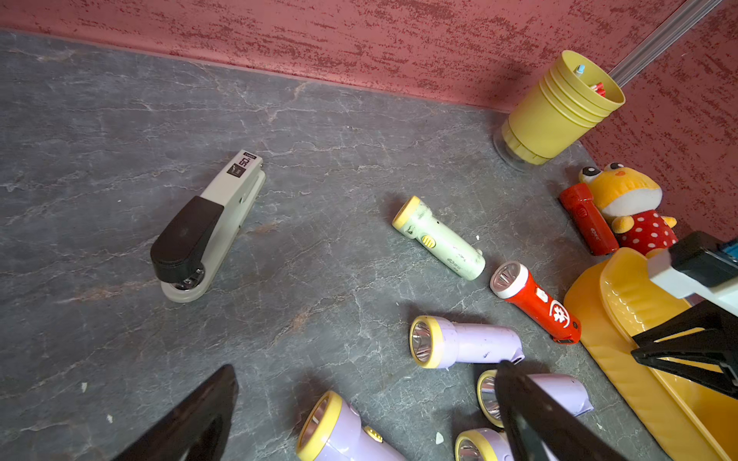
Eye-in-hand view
What's your best estimate of how long the stapler near x=193, y=244 is? A rough figure will do. 0.15 m
Which is at less depth: the lilac flashlight near x=444, y=343 or the stapler near x=193, y=244? the stapler
How much is the distance from the plush toy near x=626, y=193 to the lilac flashlight near x=444, y=343? A rough figure will do. 0.47 m
